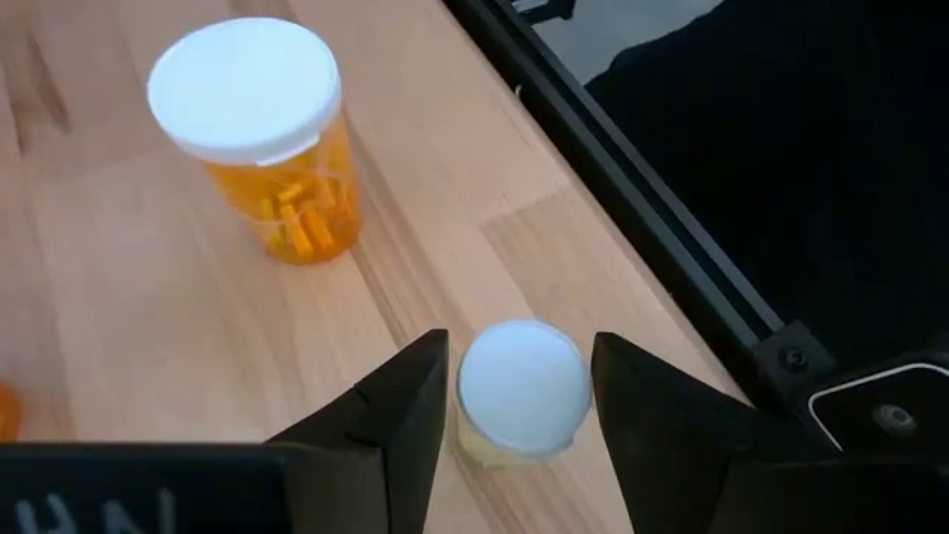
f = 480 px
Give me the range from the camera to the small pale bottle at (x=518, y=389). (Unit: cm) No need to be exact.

roughly 9cm

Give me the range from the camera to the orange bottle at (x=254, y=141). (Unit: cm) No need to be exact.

roughly 11cm

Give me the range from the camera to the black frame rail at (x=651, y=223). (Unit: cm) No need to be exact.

roughly 18cm

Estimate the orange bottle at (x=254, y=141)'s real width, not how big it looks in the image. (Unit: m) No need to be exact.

roughly 0.04m

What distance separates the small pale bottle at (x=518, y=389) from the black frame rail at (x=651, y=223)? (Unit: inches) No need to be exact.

roughly 5in

